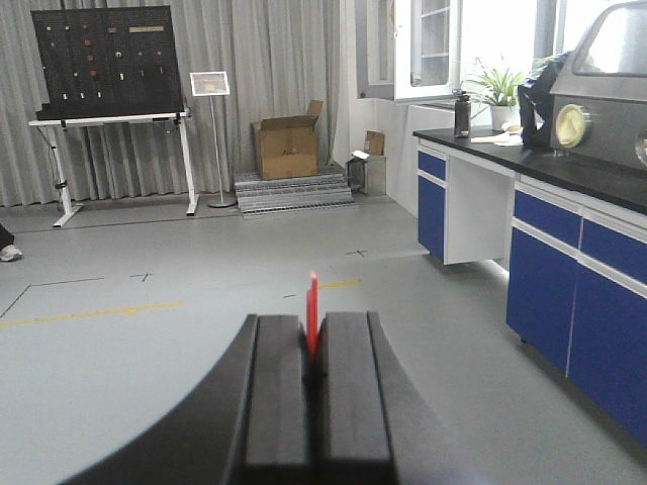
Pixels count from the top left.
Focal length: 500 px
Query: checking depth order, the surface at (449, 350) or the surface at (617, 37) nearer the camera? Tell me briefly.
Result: The surface at (617, 37), I think.
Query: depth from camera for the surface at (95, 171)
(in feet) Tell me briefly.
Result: Looks like 14.7 feet.
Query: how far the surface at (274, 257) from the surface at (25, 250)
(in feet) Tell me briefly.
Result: Close to 5.8 feet.
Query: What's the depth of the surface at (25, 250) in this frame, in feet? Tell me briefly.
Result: 11.3 feet.
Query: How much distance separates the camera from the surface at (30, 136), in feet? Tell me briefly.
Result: About 14.3 feet from the camera.
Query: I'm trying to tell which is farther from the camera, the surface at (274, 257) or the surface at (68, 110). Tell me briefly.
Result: It would be the surface at (68, 110).
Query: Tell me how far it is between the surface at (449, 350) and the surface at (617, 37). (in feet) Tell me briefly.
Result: roughly 4.1 feet
